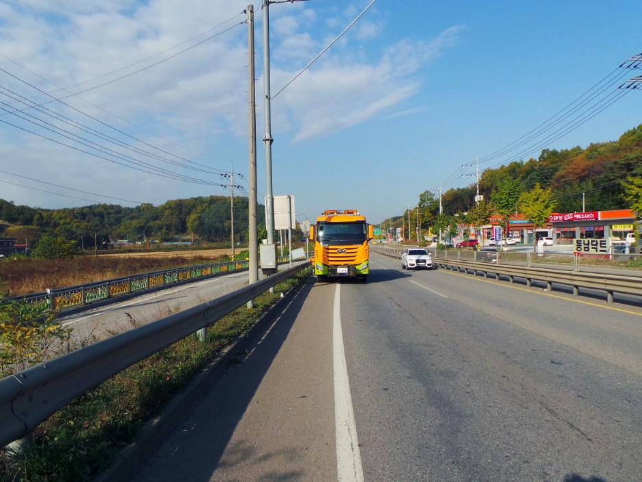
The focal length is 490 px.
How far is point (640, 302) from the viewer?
14.9m

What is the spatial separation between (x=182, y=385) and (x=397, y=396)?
257 cm

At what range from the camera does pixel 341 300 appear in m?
16.8

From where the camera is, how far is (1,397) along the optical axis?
10.3 feet

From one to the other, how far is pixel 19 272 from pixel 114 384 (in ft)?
86.9

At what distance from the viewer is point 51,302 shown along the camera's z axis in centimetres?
1615

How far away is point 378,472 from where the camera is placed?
3907 millimetres

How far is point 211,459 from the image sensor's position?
13.7 feet

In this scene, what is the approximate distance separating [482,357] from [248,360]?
3.74 m

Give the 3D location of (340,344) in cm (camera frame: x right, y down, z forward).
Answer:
(36, 191, 906)

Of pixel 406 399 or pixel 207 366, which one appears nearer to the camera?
pixel 406 399

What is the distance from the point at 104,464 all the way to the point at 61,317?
14.7m

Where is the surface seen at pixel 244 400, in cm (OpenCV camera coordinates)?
(-91, 190, 585)

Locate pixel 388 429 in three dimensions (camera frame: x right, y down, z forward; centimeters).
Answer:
(66, 184, 480)

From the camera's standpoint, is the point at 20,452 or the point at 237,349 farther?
the point at 237,349

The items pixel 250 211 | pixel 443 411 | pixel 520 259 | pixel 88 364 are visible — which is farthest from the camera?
pixel 520 259

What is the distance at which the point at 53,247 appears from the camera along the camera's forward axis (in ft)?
133

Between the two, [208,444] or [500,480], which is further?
[208,444]

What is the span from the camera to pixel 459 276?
1117 inches

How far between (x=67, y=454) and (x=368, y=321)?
880 cm

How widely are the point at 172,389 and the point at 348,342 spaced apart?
13.9 ft

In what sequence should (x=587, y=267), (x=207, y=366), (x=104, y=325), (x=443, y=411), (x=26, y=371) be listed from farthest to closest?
(x=587, y=267) → (x=104, y=325) → (x=207, y=366) → (x=443, y=411) → (x=26, y=371)

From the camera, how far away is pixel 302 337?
9919 millimetres
